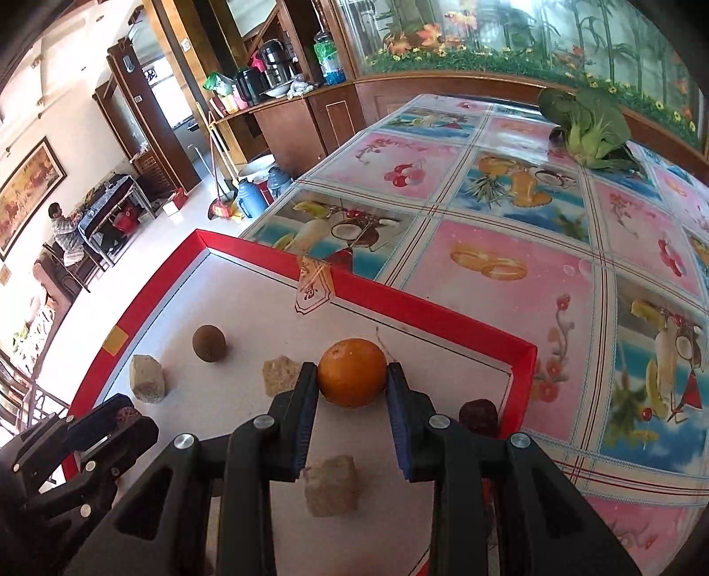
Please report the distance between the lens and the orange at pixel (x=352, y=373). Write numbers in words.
Four inches

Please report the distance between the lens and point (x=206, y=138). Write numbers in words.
Sixty-one inches

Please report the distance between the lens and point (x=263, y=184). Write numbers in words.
Fifty-eight inches

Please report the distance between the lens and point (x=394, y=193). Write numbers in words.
Nine inches

